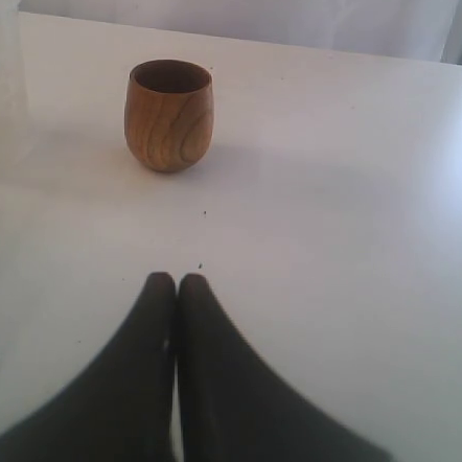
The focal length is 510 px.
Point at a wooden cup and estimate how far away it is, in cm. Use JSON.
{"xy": [168, 117], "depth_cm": 39.6}
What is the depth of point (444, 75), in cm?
64.8
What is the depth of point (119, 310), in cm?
31.9
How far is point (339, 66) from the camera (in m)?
0.659
